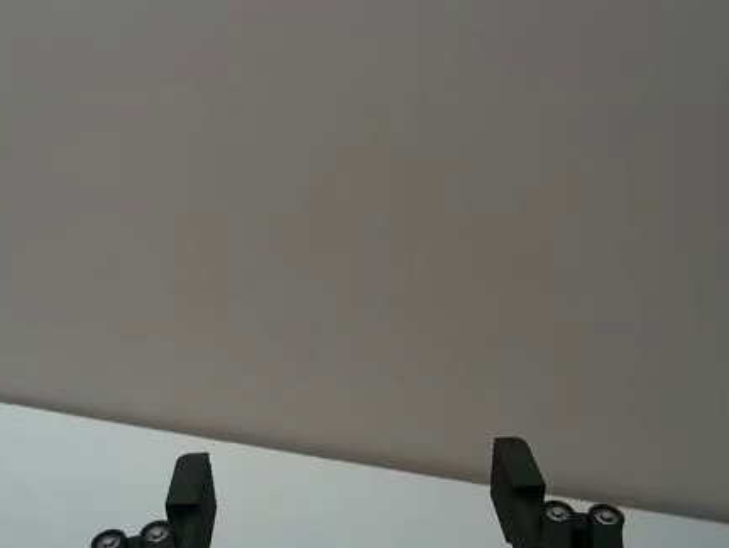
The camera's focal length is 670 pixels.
From where this photo was taken, how far away is the spot at x=49, y=489?
0.406 m from the camera.
The spot at x=679, y=496 closer than 0.3 m to the lens? Answer yes or no.
no
What distance is the spot at x=503, y=247 from the camera at?
0.405 m or so.
From the camera, how far is the spot at x=427, y=247?
Close to 0.411 m.
